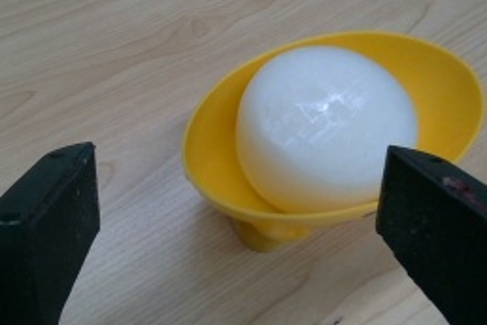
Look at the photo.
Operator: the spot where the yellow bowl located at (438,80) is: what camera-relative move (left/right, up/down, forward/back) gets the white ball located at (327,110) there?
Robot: 5.8 cm right, 1.6 cm up and 3.1 cm forward
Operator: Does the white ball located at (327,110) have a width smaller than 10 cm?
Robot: yes
